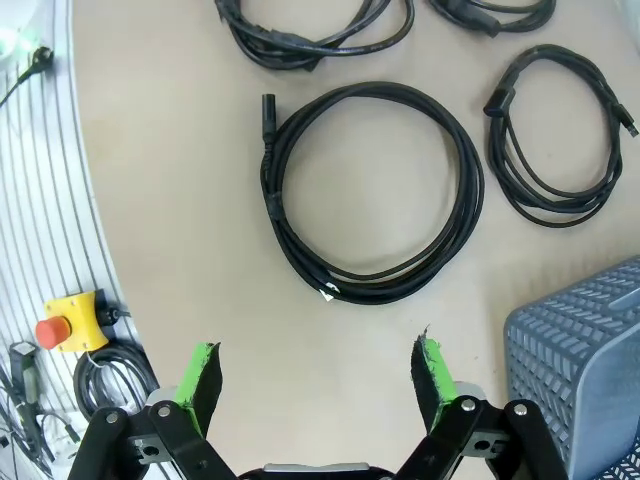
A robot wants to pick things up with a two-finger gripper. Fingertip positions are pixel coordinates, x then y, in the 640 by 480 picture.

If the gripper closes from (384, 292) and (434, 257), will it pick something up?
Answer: No

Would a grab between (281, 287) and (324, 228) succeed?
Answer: Yes

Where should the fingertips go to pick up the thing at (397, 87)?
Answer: [[398, 246], [420, 302]]

